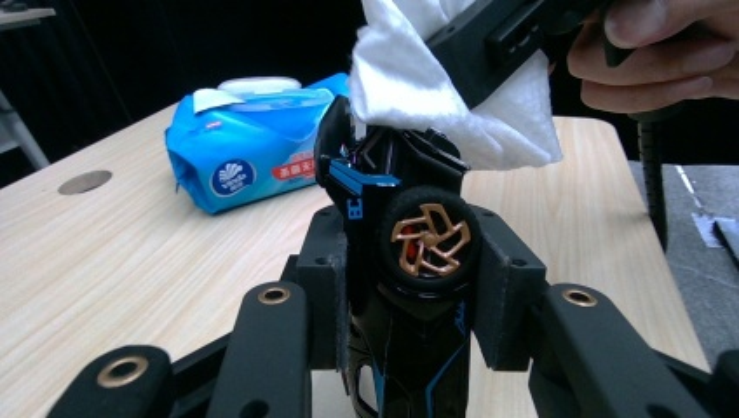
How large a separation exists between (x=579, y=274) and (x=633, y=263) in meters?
0.038

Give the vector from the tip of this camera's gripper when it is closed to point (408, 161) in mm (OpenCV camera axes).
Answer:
(-1, -18, -28)

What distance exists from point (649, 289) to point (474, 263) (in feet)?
0.678

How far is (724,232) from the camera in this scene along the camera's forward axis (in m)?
1.187

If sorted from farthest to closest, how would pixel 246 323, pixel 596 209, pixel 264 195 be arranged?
1. pixel 264 195
2. pixel 596 209
3. pixel 246 323

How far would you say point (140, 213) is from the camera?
1.092ft

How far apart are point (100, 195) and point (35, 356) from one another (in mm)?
188

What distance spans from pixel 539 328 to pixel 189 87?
1.463 meters

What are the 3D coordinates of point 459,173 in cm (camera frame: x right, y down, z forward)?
(2.0, -0.8, 8.5)

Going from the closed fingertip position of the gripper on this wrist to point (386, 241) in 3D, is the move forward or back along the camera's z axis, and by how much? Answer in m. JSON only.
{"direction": "back", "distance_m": 0.035}

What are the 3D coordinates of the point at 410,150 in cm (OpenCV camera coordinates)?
(0.9, -1.3, 8.5)

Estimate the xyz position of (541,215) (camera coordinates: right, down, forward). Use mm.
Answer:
(132, 4, 289)

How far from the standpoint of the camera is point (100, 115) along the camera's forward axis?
1667 millimetres

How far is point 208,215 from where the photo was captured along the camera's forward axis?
0.323 m

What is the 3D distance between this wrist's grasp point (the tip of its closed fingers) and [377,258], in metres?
0.035

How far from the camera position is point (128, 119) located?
1.300 m

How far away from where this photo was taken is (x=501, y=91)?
122 mm

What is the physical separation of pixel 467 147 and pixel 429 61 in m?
0.034

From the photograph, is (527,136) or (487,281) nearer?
(487,281)

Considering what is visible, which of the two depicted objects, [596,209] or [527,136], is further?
[596,209]

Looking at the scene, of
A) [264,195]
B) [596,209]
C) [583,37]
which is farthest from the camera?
[264,195]

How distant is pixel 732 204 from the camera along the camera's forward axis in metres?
1.295

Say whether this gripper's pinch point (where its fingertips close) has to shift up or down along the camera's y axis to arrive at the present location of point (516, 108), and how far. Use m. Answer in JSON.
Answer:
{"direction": "up", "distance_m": 0.041}

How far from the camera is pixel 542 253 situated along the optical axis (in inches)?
10.07

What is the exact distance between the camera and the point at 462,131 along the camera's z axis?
112mm

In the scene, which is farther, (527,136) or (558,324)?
(527,136)

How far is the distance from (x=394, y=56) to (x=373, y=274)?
0.181 ft
